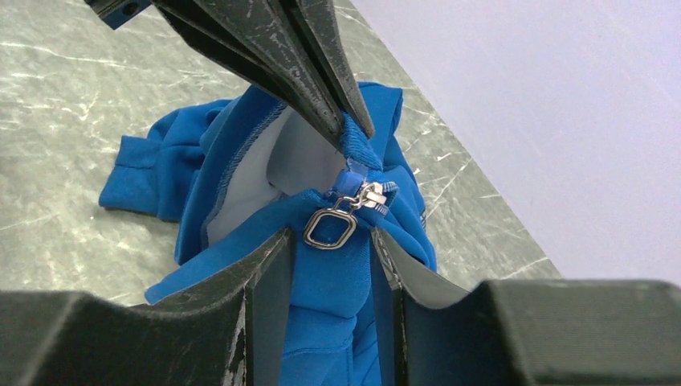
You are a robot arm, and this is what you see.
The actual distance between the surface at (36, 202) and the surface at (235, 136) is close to 0.297 metres.
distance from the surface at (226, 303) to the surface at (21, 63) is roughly 0.499 metres
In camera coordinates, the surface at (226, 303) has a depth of 0.070 metres.
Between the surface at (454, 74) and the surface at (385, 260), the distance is 0.673 metres.
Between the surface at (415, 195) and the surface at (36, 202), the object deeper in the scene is the surface at (415, 195).
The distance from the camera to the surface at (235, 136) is 0.175 metres.
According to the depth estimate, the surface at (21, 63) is 0.390 metres from the camera.
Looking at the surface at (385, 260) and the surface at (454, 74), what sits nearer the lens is the surface at (385, 260).
